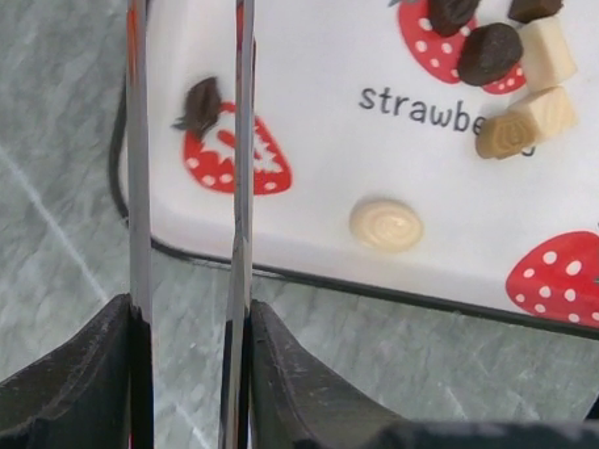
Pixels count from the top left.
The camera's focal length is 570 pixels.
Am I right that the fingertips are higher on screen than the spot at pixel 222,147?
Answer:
no
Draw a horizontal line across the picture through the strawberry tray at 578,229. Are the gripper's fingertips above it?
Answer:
no
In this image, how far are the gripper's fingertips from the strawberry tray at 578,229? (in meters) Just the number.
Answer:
0.277
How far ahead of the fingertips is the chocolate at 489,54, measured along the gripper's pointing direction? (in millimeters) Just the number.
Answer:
187
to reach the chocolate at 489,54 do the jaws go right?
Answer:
yes
